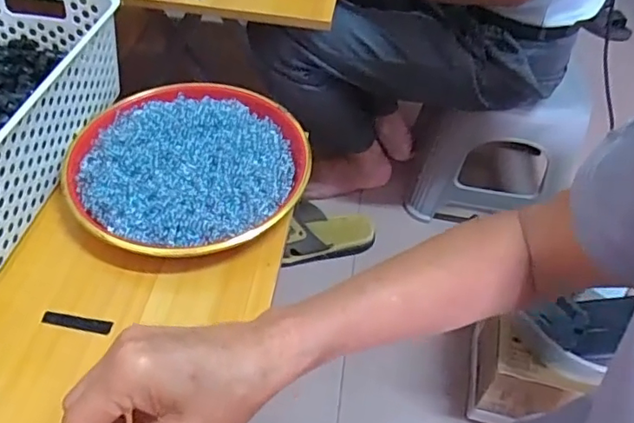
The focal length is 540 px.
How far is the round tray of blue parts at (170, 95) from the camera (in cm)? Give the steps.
Endpoints: (61, 169), (311, 169)
True size ≈ 23.5 cm
Size in the image = 311 - 61 = 250 px
Distance from the camera = focal length × true size / size in the image = 540 × 23.5 / 250 = 50.8 cm
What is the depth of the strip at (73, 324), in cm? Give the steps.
Endpoints: (42, 317), (111, 329)
True size ≈ 5.3 cm
Size in the image = √((111 - 42)² + (329 - 317)²) = 70 px
Distance from the camera = focal length × true size / size in the image = 540 × 5.3 / 70 = 40.9 cm
